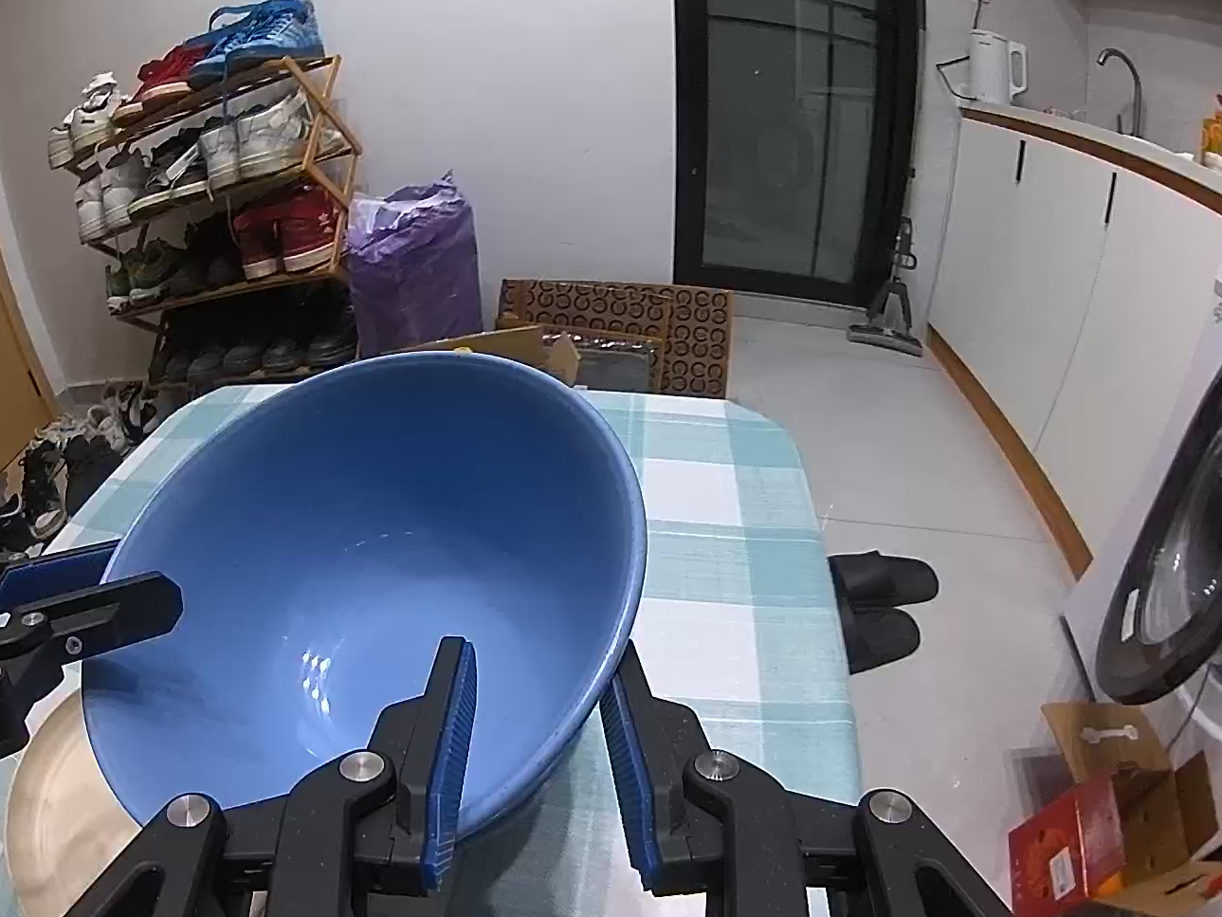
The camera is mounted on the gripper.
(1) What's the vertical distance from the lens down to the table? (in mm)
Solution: ~286 mm
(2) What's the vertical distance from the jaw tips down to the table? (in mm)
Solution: ~174 mm
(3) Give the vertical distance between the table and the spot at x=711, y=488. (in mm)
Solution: ~0 mm
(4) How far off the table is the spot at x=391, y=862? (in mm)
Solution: ~211 mm
